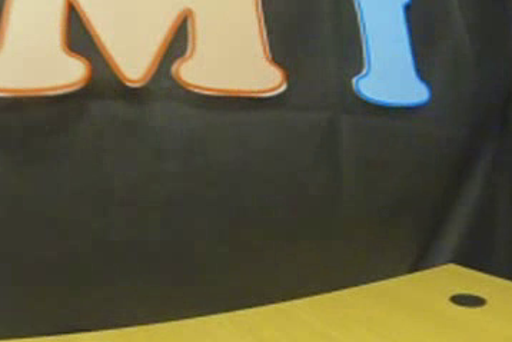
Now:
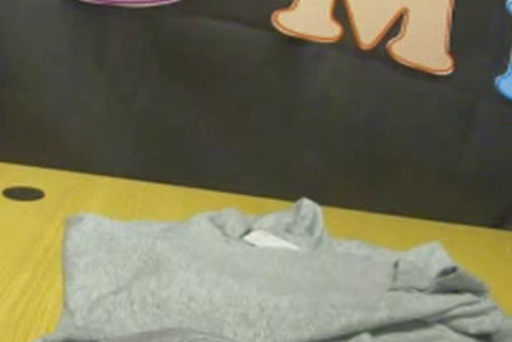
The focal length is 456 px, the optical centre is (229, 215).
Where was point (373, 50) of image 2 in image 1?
[151, 85]
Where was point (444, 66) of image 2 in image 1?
[271, 82]
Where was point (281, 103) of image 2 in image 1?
[35, 199]
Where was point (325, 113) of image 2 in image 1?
[106, 196]
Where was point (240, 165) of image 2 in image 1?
[11, 300]
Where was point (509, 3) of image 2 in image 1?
out of view
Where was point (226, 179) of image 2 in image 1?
[0, 324]
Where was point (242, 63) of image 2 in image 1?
out of view
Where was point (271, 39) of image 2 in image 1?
out of view
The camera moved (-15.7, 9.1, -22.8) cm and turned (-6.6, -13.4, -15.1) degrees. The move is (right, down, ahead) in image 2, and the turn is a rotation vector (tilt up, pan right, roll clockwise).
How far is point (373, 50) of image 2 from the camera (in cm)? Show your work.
Match in image 1: (151, 85)
Lens distortion: too large to triangulate
Estimated depth: about 67.6 cm
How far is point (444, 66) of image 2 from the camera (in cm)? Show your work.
Match in image 1: (271, 82)
Lens distortion: too large to triangulate
Estimated depth: about 71.2 cm
